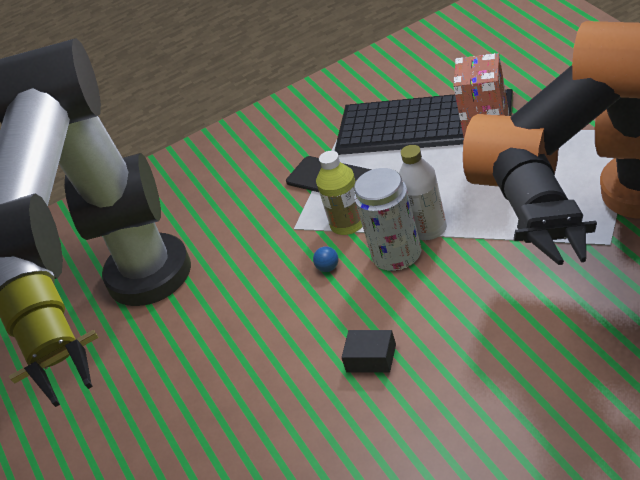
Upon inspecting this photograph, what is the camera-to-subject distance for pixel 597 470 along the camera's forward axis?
150.0cm

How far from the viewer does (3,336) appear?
195.5 cm

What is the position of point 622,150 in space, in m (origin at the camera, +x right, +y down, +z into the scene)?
(0.437, -0.129, 1.745)

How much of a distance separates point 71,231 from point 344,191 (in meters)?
0.534

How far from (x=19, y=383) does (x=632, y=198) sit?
972 mm

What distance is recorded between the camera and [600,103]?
5.299ft

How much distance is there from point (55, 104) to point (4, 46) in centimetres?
301.4

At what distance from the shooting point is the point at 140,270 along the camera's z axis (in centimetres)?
191.4

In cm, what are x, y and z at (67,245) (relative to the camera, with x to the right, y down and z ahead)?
(-43.7, 1.0, 209.3)

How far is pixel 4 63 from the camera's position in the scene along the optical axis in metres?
1.601

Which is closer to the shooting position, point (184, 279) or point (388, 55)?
point (184, 279)

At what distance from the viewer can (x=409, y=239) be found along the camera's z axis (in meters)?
1.816

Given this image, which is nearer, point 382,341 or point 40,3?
point 382,341

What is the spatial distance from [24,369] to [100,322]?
1.648 feet

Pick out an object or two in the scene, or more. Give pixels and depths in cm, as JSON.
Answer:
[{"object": "ball", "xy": [325, 259], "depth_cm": 185.8}, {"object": "bottle", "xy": [338, 194], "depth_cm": 188.0}]

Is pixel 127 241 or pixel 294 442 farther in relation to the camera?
pixel 127 241

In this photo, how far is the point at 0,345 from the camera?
6.366ft

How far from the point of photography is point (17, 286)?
143.7 centimetres
